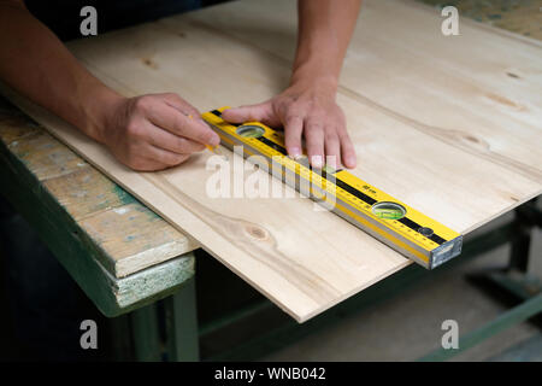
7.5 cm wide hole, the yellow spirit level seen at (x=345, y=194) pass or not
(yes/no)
yes

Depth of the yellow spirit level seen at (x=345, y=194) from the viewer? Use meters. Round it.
1.33 m

